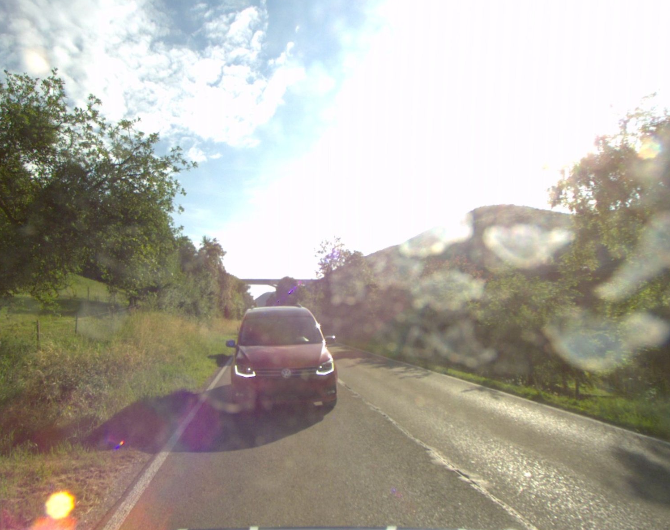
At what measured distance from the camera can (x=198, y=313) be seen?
31955mm

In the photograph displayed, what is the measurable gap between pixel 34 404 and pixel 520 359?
13.6 m

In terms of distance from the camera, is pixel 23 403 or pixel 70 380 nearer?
pixel 23 403

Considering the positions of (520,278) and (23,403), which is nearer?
(23,403)

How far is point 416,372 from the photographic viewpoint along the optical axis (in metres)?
12.3

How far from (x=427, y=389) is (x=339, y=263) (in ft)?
153

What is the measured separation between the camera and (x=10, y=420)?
4.96 metres

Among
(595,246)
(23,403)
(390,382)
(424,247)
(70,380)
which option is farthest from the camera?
(424,247)

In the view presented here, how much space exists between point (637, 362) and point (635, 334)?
2.30 feet

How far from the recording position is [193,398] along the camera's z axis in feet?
26.2

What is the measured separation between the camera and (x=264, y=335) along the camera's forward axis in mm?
7871

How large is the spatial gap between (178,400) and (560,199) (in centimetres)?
1442

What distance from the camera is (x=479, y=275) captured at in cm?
2162

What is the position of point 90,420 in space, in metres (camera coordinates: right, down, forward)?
(-3.45, 2.15, 4.98)

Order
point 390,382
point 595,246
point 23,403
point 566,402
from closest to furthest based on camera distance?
point 23,403 → point 390,382 → point 566,402 → point 595,246

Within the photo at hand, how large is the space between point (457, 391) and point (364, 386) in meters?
1.99

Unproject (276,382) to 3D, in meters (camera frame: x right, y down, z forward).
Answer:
(-0.90, 1.78, 5.99)

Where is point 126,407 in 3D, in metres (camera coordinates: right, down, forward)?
(-3.45, 2.33, 6.00)

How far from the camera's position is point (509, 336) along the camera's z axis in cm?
1415

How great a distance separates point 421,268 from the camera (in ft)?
77.8

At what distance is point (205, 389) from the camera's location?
9.29m

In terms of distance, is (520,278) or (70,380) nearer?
(70,380)

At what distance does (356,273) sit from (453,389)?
48.4 metres
